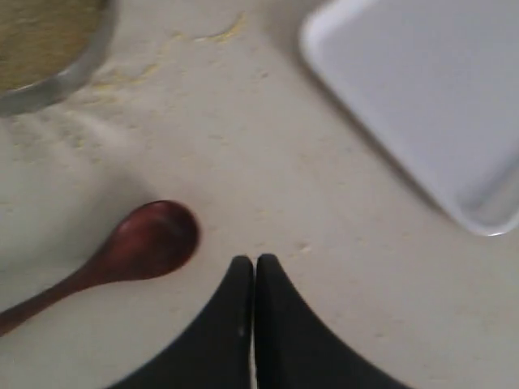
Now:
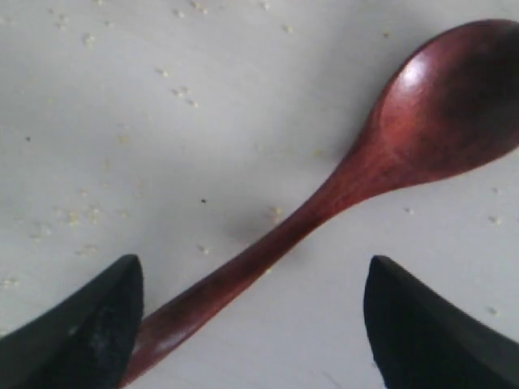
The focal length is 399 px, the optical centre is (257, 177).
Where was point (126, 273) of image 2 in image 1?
on the gripper
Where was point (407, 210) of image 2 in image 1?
[120, 296]
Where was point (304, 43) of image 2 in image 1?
[83, 193]
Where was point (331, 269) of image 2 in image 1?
[65, 328]
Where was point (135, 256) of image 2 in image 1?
on the gripper
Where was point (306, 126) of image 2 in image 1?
[73, 238]
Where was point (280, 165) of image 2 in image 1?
[51, 258]
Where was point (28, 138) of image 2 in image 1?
out of view
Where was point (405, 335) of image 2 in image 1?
on the gripper
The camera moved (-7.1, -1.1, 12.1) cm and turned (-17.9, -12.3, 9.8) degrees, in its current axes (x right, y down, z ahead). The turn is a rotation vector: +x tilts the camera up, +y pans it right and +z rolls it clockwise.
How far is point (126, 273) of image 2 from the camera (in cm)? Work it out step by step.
Match in image 1: it moves with the camera, so can't triangulate
Depth by eye: about 10.1 cm
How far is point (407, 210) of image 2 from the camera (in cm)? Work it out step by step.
Match in image 1: (120, 296)
Lens distortion: small
Corrected for the turn = (120, 296) rotated by (17.9, 12.3, -9.8) degrees = (225, 178)
Parallax in x = 225 - 407 = -182 px
Pixels from centre = 225 - 257 = -32 px
Depth = (focal length * move right - pixels from centre * move ahead) / parallax = (399 * (-7.1) - (-32) * 12.1) / (-182) = (-2832.9 - (-387.2)) / (-182) = -2445.7 / (-182) = 13.4 cm
